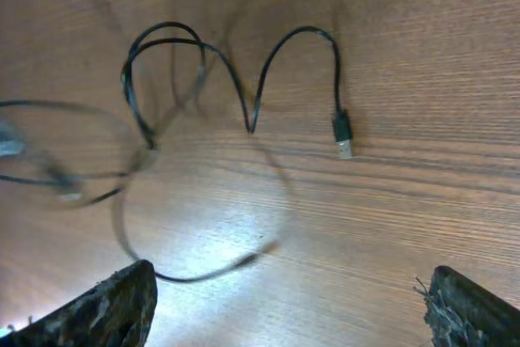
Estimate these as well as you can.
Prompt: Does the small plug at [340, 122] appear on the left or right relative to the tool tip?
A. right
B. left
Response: A

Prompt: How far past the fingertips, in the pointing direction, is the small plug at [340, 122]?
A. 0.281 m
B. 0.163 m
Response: B

